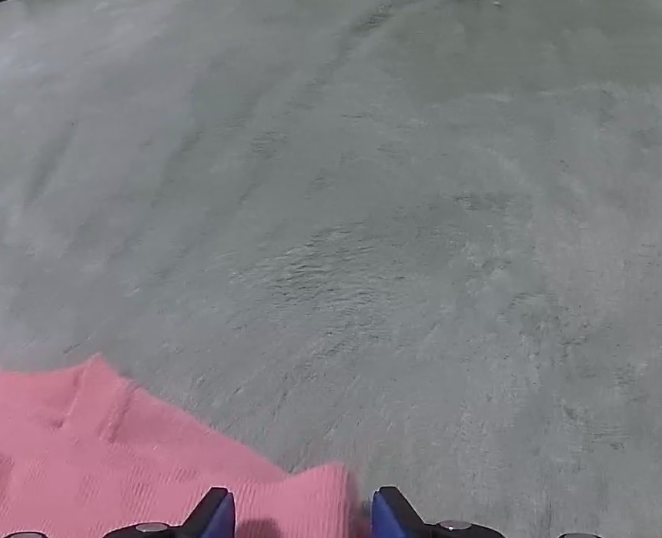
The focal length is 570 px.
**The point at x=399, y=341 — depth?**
8.2 in.

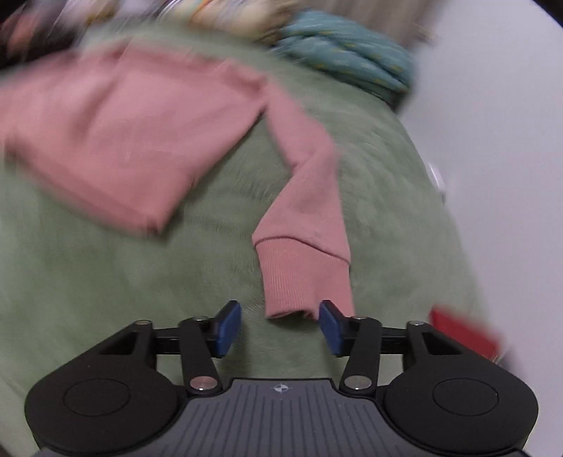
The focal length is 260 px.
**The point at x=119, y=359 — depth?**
2.3 in.

